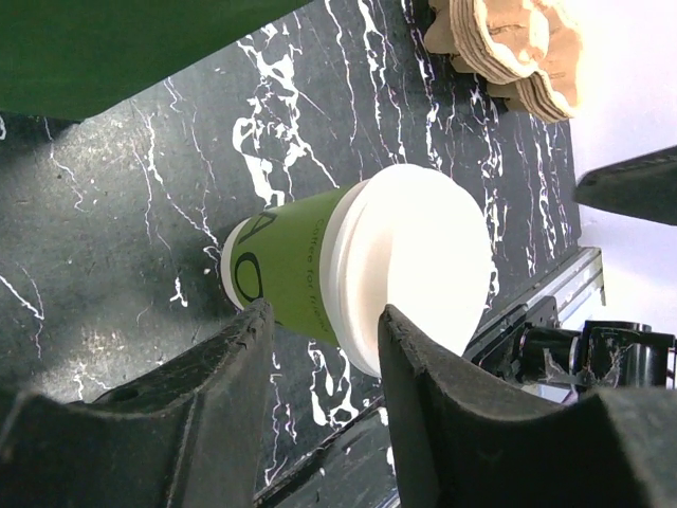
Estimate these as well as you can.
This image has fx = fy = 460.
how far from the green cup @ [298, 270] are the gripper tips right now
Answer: About 1.8 inches.
